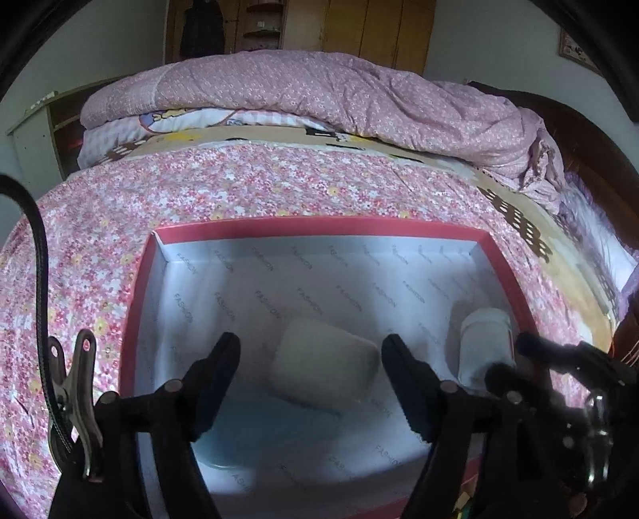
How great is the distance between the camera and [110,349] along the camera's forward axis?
0.111 meters

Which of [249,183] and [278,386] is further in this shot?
[249,183]

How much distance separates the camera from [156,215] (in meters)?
0.208

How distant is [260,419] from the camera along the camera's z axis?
0.364 ft

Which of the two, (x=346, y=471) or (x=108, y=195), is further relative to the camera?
(x=108, y=195)

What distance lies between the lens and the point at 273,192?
0.259 m

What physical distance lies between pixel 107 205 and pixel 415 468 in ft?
1.264

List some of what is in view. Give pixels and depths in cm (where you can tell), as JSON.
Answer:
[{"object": "wooden headboard", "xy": [579, 131]}, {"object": "folded pink quilt", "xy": [320, 91], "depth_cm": 46.7}, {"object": "white bottle", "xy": [486, 343], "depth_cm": 12.3}, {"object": "pale rectangular block", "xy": [326, 369], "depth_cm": 11.9}, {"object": "red-rimmed box", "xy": [320, 230], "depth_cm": 16.5}]

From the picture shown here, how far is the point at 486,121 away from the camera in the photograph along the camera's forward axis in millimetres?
424

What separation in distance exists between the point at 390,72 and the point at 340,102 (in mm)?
196

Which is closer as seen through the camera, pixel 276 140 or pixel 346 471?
pixel 346 471

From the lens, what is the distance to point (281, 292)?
156 millimetres

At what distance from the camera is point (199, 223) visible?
13.9cm

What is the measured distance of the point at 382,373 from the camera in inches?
5.34

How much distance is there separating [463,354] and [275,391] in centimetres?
12.3

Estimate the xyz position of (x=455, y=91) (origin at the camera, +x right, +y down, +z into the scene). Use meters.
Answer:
(0.421, -0.524, 0.462)

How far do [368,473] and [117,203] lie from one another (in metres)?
0.347

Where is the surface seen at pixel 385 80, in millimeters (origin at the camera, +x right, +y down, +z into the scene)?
(210, -527, 493)
